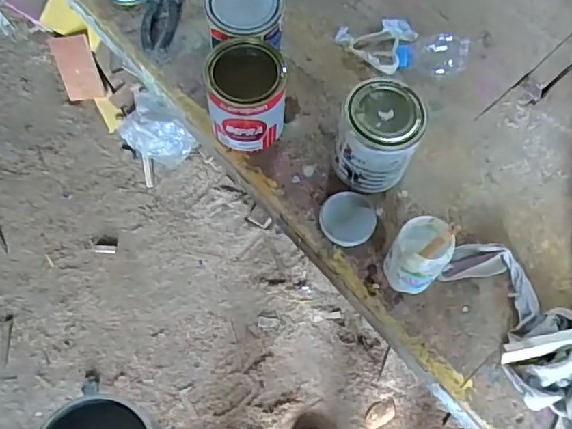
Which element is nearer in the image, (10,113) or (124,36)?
(124,36)

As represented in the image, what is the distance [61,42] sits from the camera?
1.659 meters

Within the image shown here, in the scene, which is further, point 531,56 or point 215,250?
point 215,250

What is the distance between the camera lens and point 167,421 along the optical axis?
143.7cm

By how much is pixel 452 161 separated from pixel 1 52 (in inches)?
64.63

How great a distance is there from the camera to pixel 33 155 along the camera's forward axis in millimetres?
1714

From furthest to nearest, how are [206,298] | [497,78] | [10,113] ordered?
[10,113]
[206,298]
[497,78]

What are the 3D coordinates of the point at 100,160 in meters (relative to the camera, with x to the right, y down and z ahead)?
(-0.574, -0.166, 1.693)

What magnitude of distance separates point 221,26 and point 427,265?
416mm

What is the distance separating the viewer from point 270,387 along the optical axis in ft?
4.884

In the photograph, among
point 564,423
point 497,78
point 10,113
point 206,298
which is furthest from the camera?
point 10,113

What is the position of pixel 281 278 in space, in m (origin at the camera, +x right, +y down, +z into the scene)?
(-0.014, 0.183, 1.567)

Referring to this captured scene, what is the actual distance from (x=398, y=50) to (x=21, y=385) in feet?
4.250

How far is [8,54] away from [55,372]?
106.6cm

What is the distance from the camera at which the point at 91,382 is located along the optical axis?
4.847ft

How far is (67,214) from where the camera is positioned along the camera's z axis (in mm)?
1650

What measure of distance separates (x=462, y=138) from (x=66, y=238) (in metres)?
1.230

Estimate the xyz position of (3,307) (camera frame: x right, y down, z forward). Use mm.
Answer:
(-804, 263, 1550)

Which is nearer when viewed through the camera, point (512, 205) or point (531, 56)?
point (512, 205)

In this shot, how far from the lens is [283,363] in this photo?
59.37 inches

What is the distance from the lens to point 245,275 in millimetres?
1579

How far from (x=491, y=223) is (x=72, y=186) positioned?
1.305 metres

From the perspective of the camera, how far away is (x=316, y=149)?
82.0 centimetres
